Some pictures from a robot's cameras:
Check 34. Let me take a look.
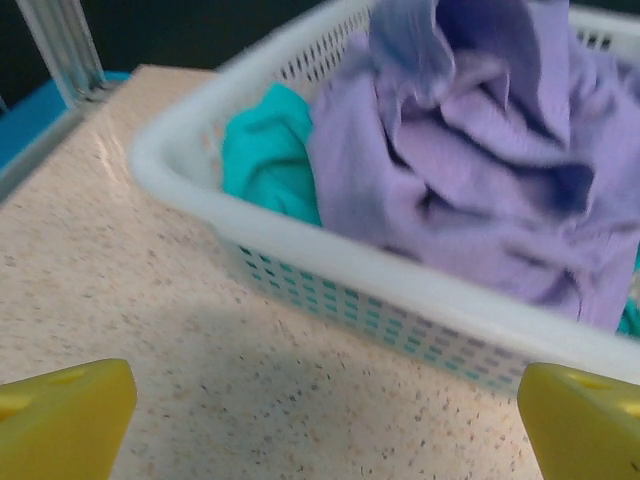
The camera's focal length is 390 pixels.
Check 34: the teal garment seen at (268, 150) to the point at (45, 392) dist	12.9cm.
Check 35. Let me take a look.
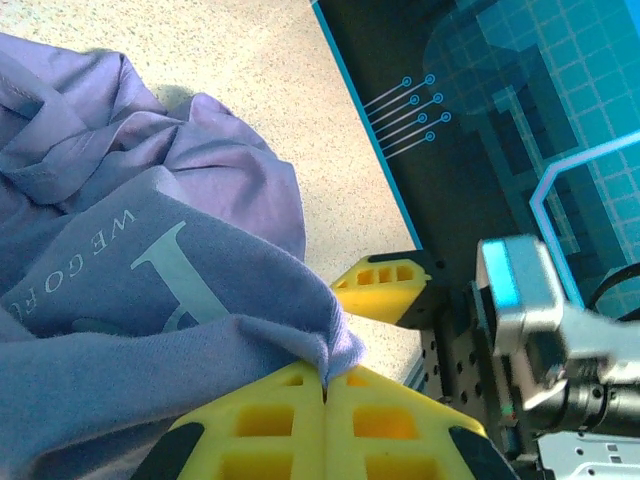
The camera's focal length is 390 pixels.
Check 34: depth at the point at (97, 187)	29.3cm.
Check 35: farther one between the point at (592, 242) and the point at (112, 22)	The point at (592, 242).
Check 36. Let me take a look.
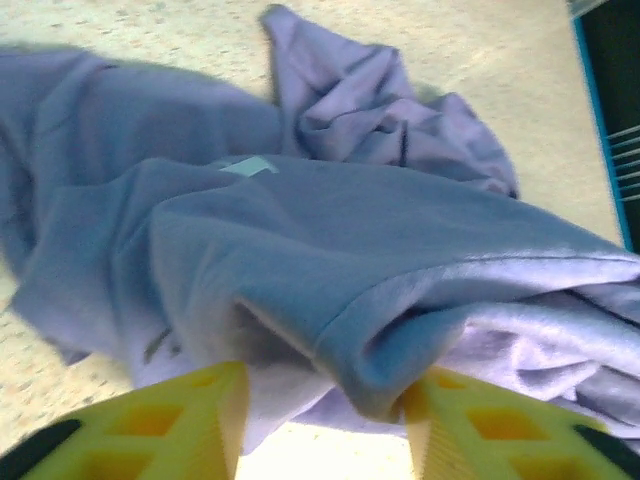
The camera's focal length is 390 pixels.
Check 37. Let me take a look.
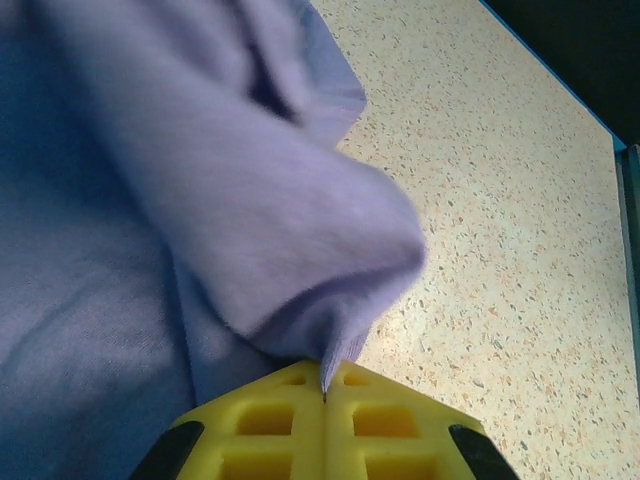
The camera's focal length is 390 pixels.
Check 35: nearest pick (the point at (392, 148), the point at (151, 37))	The point at (151, 37).
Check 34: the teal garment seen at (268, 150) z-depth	17.7cm.
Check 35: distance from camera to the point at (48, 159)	24.1cm.
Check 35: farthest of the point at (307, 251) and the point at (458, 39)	The point at (458, 39).
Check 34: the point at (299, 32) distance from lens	25.4cm.
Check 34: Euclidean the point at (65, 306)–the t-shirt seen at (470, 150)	22.8cm.
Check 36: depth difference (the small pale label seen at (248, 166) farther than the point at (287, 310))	11.6cm.
